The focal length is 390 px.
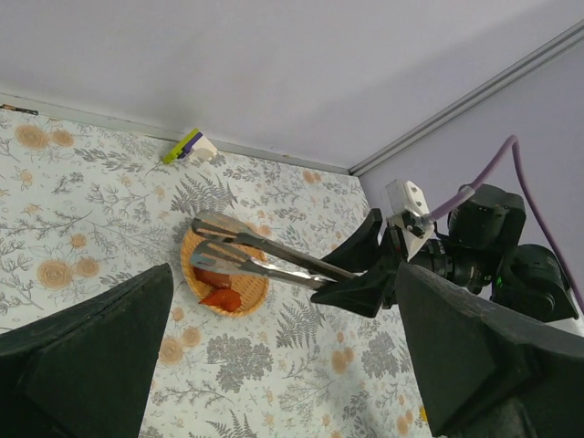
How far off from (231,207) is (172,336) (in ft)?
0.927

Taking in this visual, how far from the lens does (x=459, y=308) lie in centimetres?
9.5

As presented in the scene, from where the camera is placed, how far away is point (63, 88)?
575 millimetres

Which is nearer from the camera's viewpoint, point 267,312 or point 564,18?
point 267,312

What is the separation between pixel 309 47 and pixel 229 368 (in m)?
0.539

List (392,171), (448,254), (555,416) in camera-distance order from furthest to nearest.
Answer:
(392,171) > (448,254) > (555,416)

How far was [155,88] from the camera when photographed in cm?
63.6

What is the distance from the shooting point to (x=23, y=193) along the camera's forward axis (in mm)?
503

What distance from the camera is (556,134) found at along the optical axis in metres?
0.879

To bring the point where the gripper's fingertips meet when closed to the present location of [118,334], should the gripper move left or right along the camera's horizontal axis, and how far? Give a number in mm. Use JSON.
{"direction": "left", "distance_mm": 42}

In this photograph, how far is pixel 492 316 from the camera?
3.58 inches

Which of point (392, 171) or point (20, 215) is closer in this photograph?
point (20, 215)

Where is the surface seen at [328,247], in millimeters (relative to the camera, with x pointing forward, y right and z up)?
(931, 87, -68)

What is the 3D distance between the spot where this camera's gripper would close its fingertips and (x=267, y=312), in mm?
582

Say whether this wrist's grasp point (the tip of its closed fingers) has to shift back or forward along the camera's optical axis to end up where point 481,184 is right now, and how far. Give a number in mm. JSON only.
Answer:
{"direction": "forward", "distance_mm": 289}

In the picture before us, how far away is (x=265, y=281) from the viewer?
71.2 cm

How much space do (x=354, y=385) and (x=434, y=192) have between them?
557 mm

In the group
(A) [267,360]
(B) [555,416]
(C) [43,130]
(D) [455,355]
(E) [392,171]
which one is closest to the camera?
(B) [555,416]

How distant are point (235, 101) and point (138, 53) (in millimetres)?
208

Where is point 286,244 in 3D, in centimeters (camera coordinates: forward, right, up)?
(82.9, -1.1, -5.3)

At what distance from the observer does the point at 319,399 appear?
705mm

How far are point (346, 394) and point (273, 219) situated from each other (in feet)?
1.244

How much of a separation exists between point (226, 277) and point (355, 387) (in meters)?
0.363

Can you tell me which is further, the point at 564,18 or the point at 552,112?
the point at 552,112

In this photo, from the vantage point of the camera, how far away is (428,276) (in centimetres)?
12.5

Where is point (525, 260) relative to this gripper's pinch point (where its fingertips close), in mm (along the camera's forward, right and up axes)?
(282, 260, -26)

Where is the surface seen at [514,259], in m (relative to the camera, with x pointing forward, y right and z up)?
(0.434, 0.247, -0.045)
